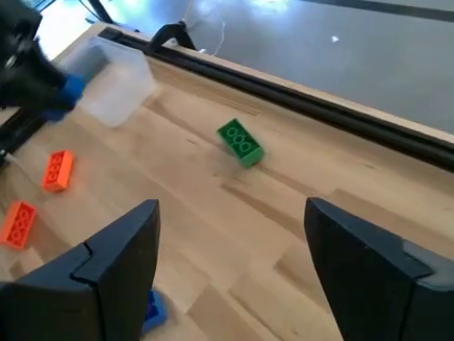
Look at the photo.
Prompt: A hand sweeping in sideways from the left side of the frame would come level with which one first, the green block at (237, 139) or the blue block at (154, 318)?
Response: the blue block

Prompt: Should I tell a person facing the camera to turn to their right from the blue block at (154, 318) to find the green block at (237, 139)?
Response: no

